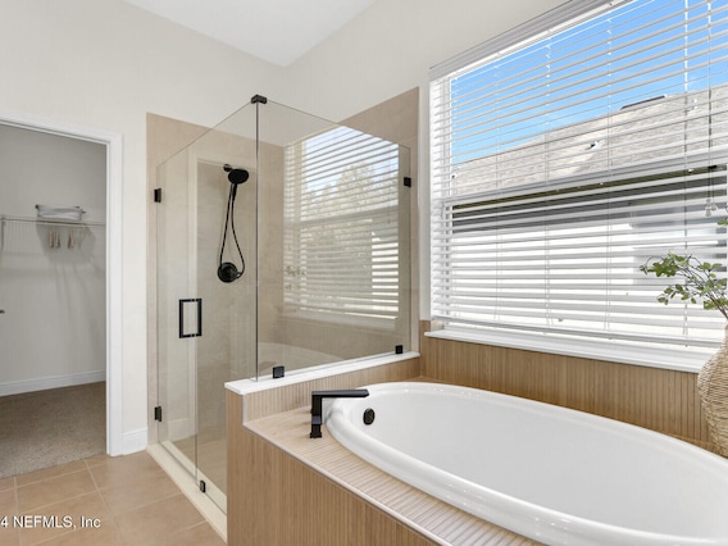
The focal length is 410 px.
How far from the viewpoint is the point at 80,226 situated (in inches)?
169

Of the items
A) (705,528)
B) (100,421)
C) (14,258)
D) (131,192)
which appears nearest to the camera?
(705,528)

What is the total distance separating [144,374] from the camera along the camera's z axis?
276cm

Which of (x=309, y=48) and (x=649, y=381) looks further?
(x=309, y=48)

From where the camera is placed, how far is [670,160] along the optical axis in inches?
56.7

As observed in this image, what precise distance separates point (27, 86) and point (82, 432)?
230cm

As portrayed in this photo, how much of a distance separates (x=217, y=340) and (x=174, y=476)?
875mm

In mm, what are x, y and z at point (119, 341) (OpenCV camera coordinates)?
(-1561, 439, 2654)

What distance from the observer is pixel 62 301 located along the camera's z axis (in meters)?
4.22

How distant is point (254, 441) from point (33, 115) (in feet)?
7.47

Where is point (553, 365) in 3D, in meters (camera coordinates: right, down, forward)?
(0.80, 0.39, 1.71)

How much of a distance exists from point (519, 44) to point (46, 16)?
2.64 m

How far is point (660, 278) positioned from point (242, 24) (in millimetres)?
2935

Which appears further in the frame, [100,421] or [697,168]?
[100,421]

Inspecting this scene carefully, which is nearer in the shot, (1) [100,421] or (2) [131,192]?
(2) [131,192]

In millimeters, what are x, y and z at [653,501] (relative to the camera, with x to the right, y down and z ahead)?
(866, 685, 1210)

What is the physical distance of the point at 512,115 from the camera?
1.89 m

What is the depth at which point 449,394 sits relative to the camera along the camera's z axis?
71.3 inches

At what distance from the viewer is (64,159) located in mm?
4177

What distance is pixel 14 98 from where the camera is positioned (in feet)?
7.58

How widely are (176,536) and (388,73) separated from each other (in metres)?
2.64

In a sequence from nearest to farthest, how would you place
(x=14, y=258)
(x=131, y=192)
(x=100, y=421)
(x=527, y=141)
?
(x=527, y=141), (x=131, y=192), (x=100, y=421), (x=14, y=258)

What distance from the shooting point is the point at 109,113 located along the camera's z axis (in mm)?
2620
